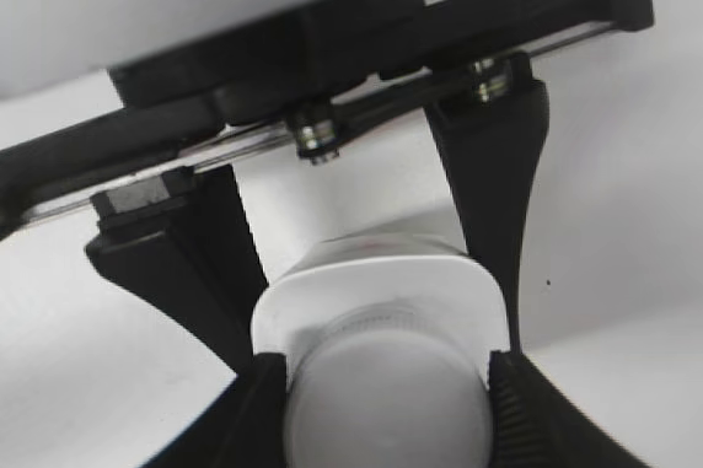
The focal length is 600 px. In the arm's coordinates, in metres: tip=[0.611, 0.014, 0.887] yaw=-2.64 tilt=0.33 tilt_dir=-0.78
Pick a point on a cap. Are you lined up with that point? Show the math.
Cap: at (387, 435)
Where the gripper would land: (389, 399)
Gap right in the image ≈ 0.002 m
Gap up in the image ≈ 0.001 m
Image right, in the arm's axes = (cos(yaw), sin(yaw)) = (cos(-2.64), sin(-2.64)) = (-0.877, -0.481)
Image up, in the arm's axes = (-sin(yaw), cos(yaw)) = (0.481, -0.877)
Move = gap right * image right + gap up * image up = 0.002 * (-0.877, -0.481) + 0.001 * (0.481, -0.877) = (-0.001, -0.002) m
New position = tip + move = (0.611, 0.014) + (-0.001, -0.002) = (0.610, 0.012) m
Distance to move = sqrt((-0.001)^2 + (-0.002)^2) = 0.002 m
Lined up (within 0.02 m)? 0.002 < 0.02, so yes
